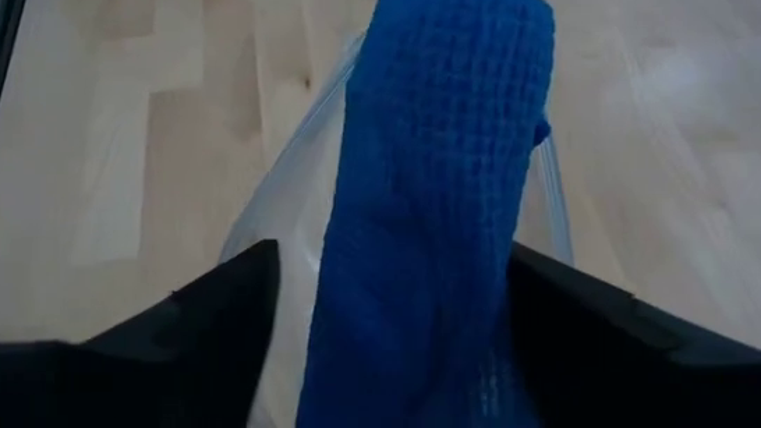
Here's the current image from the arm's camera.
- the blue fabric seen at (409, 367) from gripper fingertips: 25 millimetres
